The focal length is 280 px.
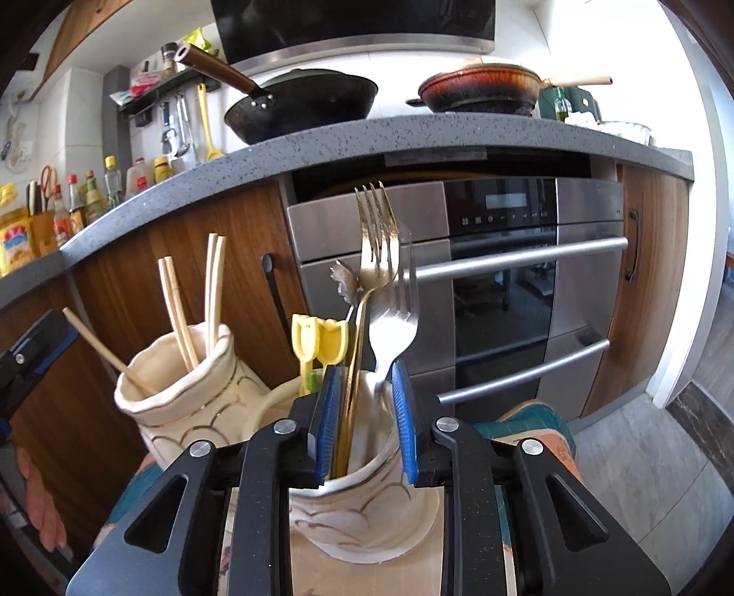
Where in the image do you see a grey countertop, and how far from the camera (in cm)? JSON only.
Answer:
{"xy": [320, 142], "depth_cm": 27.8}

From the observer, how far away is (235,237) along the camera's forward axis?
13.30 inches

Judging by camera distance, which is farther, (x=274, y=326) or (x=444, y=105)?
(x=444, y=105)

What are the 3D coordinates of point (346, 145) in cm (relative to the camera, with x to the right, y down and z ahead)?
(-2.4, -17.7, 28.2)

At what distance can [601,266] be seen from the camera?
39.7cm

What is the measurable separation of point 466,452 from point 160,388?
0.177m

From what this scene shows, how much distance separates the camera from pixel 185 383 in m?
0.105

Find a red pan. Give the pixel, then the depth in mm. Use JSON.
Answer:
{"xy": [477, 90], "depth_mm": 444}

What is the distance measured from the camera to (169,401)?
9.8 centimetres

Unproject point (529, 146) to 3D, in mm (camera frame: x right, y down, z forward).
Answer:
(217, -211, 290)

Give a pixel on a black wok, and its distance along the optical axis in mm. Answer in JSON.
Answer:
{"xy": [302, 106], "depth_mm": 438}

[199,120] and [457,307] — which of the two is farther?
[199,120]

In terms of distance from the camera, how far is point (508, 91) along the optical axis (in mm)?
427

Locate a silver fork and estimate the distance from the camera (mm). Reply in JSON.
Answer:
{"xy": [394, 321], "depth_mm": 148}

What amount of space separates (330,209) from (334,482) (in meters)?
0.309

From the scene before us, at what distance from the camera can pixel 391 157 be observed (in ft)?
1.369

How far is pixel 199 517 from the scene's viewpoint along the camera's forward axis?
4.3 cm

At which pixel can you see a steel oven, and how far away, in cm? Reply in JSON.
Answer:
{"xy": [504, 284], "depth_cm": 39.8}

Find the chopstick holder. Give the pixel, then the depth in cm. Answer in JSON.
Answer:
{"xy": [183, 394], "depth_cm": 10.3}

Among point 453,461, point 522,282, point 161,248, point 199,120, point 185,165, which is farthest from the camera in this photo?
point 185,165

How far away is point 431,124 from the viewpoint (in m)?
0.277

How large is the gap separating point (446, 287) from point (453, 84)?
466 millimetres

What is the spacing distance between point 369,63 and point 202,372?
100.8 cm
